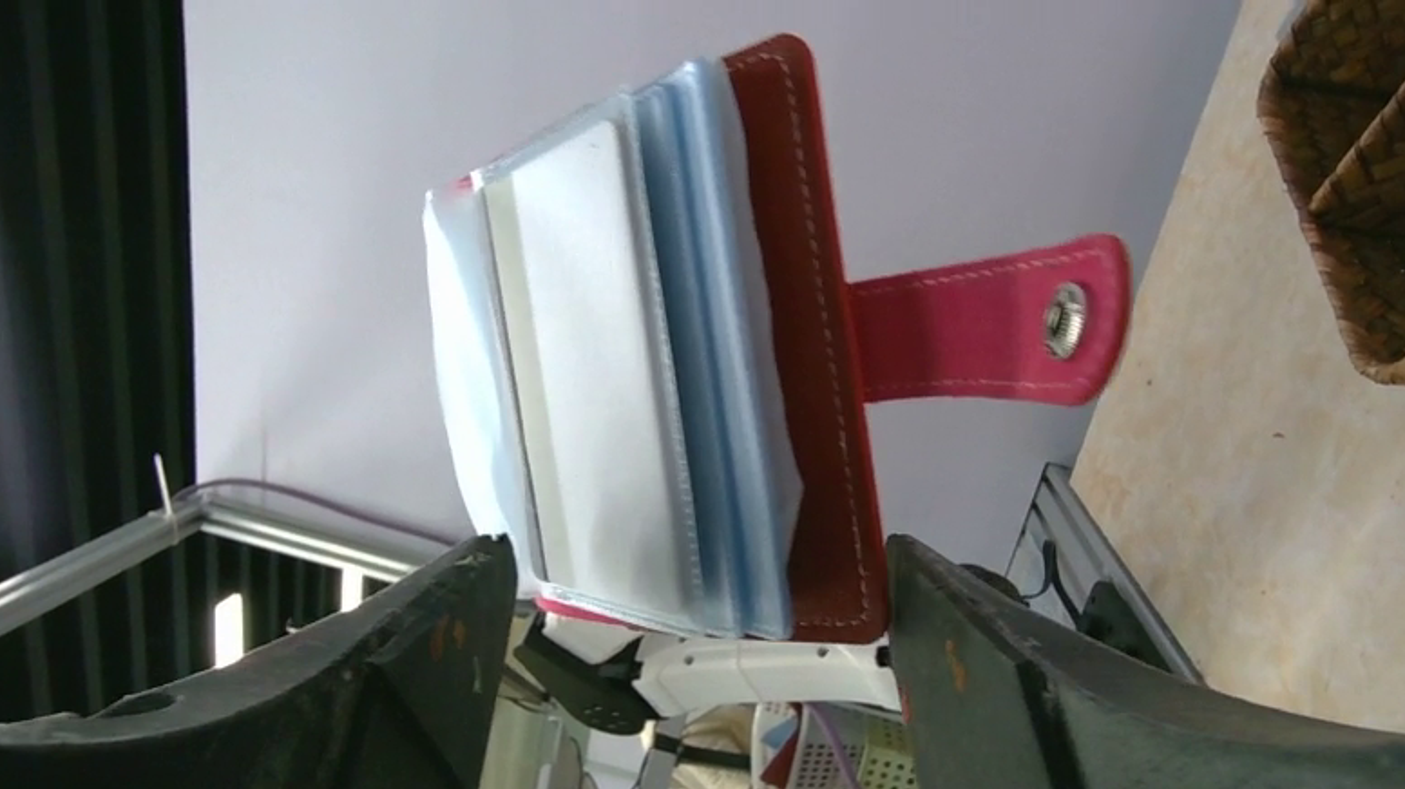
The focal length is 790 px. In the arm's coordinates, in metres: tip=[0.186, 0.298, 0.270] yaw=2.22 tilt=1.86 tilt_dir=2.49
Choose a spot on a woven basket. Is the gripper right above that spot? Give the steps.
Woven basket: pixel (1371, 85)
Where the gripper would land: (692, 547)
Offset right in the picture: about 0.309 m
Offset up in the picture: about 0.089 m
Picture right, in the arm's axes = (cos(yaw), sin(yaw)) = (cos(2.22), sin(2.22)) = (-0.605, 0.797)
Picture up, in the arm's axes = (-sin(yaw), cos(yaw)) = (-0.797, -0.605)
Move = offset right * picture right + offset up * picture up = 0.309 * (-0.605, 0.797) + 0.089 * (-0.797, -0.605) = (-0.258, 0.192) m
Target = tip + move = (0.186, 0.298) + (-0.258, 0.192) = (-0.072, 0.490) m
Length of the move = sqrt((-0.258)^2 + 0.192^2) = 0.322 m
Lined up (within 0.02 m)? 0.322 >= 0.02, so no
